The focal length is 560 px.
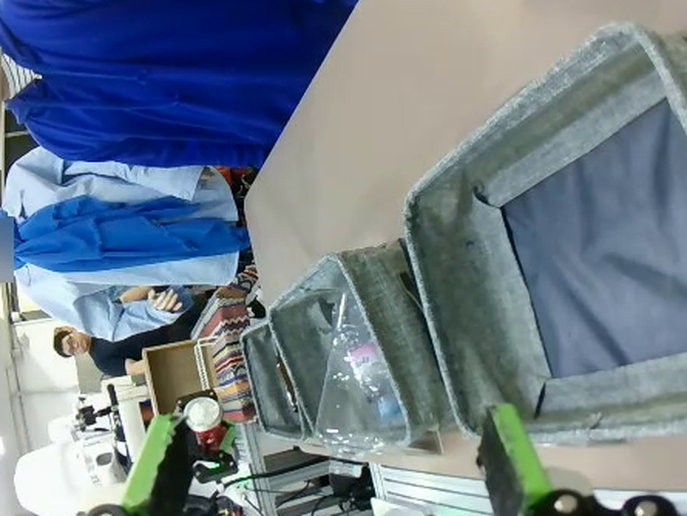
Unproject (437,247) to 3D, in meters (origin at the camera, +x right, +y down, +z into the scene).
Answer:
(0.085, -0.009, 0.497)

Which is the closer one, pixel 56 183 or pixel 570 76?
pixel 570 76

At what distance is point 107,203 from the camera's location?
127.1cm

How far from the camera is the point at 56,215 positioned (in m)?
1.23

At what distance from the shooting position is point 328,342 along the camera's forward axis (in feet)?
2.77

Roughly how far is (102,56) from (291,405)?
783 mm

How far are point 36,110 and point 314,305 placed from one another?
0.59 m

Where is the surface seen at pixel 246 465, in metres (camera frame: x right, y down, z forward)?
(-0.440, 0.950, 2.395)

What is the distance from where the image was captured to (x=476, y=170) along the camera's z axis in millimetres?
457

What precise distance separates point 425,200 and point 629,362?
8.65 inches

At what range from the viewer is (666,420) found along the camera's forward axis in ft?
0.89

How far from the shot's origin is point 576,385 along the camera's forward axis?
0.42 metres

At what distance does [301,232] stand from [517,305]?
1.803 ft

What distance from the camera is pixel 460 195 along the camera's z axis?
0.49 meters

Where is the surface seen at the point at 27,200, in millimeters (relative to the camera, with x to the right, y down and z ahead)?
(-802, -149, 1251)

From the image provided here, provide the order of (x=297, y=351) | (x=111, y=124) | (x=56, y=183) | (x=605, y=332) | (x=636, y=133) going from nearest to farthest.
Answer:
(x=636, y=133) → (x=605, y=332) → (x=297, y=351) → (x=111, y=124) → (x=56, y=183)

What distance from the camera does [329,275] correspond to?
2.092 feet

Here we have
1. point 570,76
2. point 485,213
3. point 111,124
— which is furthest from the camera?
point 111,124

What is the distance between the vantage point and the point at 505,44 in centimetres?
45.4

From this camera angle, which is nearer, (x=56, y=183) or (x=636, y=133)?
(x=636, y=133)

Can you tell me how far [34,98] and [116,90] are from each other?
147 mm

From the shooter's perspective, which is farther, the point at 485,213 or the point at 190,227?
the point at 190,227

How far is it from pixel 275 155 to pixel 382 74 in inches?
16.71
